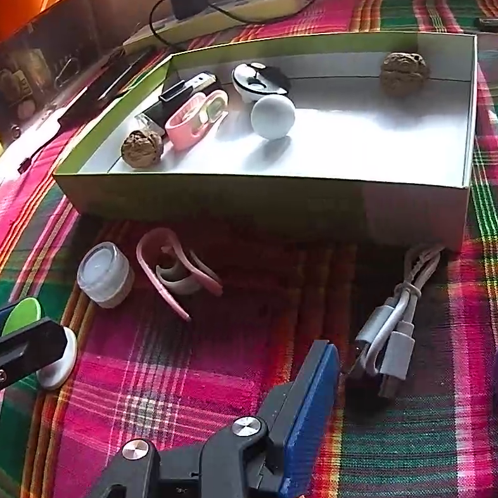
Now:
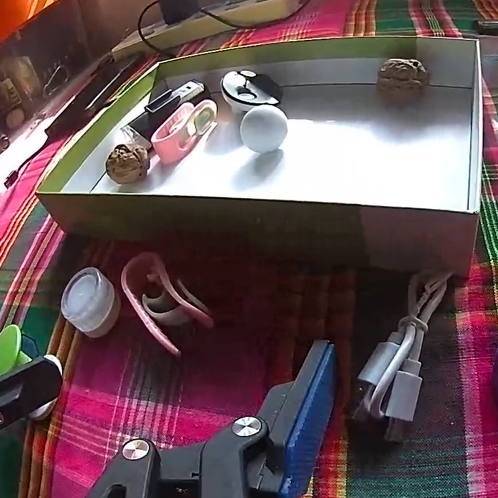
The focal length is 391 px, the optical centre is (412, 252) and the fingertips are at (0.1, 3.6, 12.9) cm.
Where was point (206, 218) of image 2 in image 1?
[218, 197]
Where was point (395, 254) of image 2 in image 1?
[393, 228]
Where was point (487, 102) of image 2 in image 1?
[484, 93]
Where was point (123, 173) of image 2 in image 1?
[138, 158]
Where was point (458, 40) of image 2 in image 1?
[458, 36]
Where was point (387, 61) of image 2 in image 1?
[389, 55]
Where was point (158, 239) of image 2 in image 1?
[169, 218]
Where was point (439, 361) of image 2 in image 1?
[431, 327]
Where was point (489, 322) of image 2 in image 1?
[479, 292]
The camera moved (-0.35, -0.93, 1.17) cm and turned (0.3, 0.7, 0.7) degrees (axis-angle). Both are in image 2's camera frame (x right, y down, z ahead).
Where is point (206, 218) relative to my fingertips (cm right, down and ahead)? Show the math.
In image 1: (218, 197)
Lens distortion: too large to triangulate
Depth: about 13.7 cm
Right of the camera: about -8.0 cm
Down from the camera: about -1.3 cm
Offset = (right, down, depth) - fingertips = (-8.0, -1.3, 13.7) - (0.1, 3.6, 12.9) = (-8.1, -4.9, 0.8) cm
Between the fingers? no
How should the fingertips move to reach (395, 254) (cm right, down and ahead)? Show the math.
In image 1: (393, 228)
Lens distortion: small
Corrected for the turn = (393, 228) rotated by (-0.3, -0.7, -0.7) degrees = (388, 230)
Parallax in y = 230 - 254 = -24 px
Pixels from centre = 230 - 252 = -22 px
Depth = (focal length * move down - pixels from centre * move ahead) / parallax = (391 * (-0.93) - (-22) * 1.17) / (-24) = (-363.63 - (-25.74)) / (-24) = -337.89 / (-24) = 14.1 cm
Right of the camera = (x - centre x) * depth / focal length = (395 - 412) * 14.1 / 391 = -0.6 cm
Down from the camera = (y - centre y) * depth / focal length = (254 - 252) * 14.1 / 391 = 0.1 cm
Offset = (right, down, depth) - fingertips = (-0.6, 0.1, 14.1) - (0.1, 3.6, 12.9) = (-0.7, -3.5, 1.2) cm
Between the fingers? no
